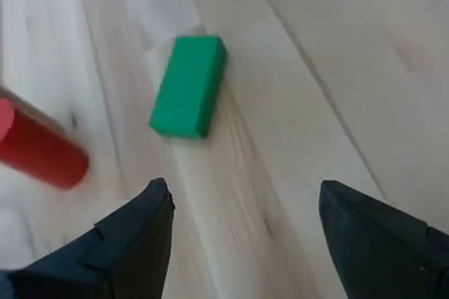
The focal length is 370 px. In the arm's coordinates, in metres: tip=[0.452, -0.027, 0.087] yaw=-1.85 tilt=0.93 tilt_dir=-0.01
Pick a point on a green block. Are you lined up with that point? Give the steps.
Green block: pixel (182, 111)
Going straight down, the gripper lands at: (288, 252)
Offset right in the image ≈ -0.046 m
Offset up in the image ≈ 0.073 m
Image right, in the arm's axes = (cos(yaw), sin(yaw)) = (cos(-1.85), sin(-1.85)) = (-0.276, -0.961)
Image up, in the arm's axes = (-sin(yaw), cos(yaw)) = (0.961, -0.276)
Move = offset right · image right + offset up · image up = -0.046 · (-0.276, -0.961) + 0.073 · (0.961, -0.276) = (0.083, 0.024) m
Target = tip + move = (0.452, -0.027) + (0.083, 0.024) = (0.535, -0.003) m
Length of the move = √(0.083² + 0.024²) = 0.086 m
Lined up (within 0.02 m)? 0.086 ≥ 0.02, so no
